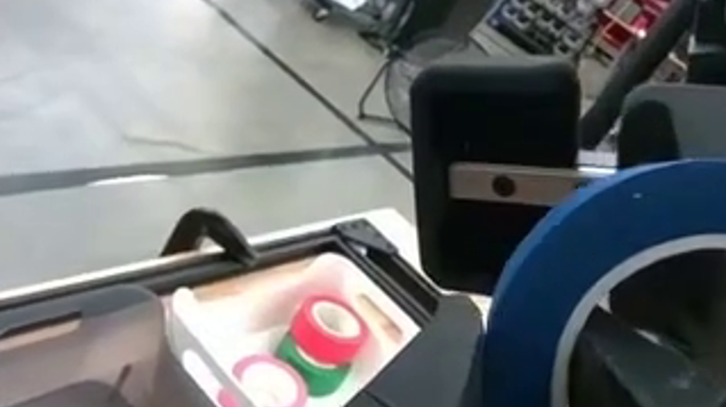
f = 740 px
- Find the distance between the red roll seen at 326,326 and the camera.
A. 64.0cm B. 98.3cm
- A. 64.0cm
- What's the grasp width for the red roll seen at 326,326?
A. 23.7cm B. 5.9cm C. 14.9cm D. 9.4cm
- B. 5.9cm
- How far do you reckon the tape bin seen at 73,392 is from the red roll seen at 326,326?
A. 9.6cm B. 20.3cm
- B. 20.3cm
